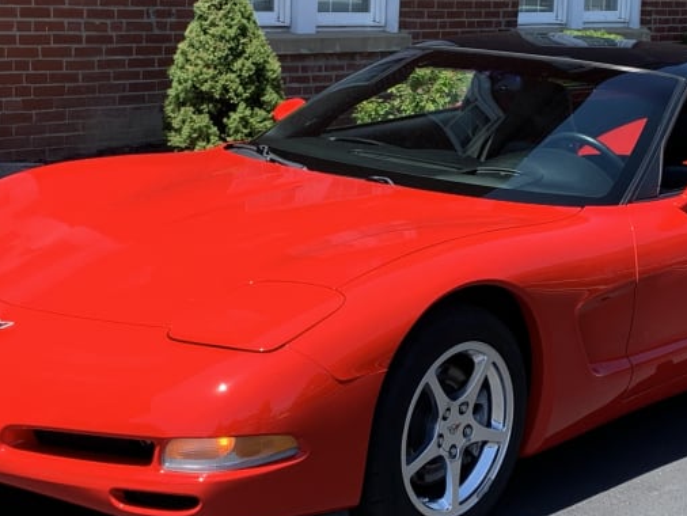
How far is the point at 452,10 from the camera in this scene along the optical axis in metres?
12.3

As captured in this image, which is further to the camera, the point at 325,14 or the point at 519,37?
the point at 325,14

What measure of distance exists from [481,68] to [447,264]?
1629 millimetres

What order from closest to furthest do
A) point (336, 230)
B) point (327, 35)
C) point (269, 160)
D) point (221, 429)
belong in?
point (221, 429) → point (336, 230) → point (269, 160) → point (327, 35)

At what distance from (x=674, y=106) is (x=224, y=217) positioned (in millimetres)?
1739

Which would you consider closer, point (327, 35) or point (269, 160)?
point (269, 160)

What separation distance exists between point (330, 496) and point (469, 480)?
61cm

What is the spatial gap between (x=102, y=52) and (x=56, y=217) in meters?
5.15

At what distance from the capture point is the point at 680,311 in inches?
197

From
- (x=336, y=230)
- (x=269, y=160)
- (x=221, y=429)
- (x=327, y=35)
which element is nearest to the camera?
(x=221, y=429)

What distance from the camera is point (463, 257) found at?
4.29m

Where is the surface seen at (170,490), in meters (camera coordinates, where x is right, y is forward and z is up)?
(-0.42, 3.72, -0.57)

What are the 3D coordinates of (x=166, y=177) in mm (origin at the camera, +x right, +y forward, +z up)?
(-604, 5220, 275)

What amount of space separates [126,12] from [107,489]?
254 inches

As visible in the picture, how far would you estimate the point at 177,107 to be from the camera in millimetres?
9308

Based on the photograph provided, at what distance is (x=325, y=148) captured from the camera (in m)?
5.52

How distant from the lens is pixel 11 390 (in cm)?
387

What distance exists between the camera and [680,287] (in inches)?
196

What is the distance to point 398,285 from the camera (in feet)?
13.4

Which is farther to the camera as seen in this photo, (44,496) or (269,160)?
(269,160)

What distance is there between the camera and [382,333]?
3.96 metres

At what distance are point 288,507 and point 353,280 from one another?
64 centimetres

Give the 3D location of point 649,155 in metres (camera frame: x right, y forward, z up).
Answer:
(1.04, 5.15, 0.35)
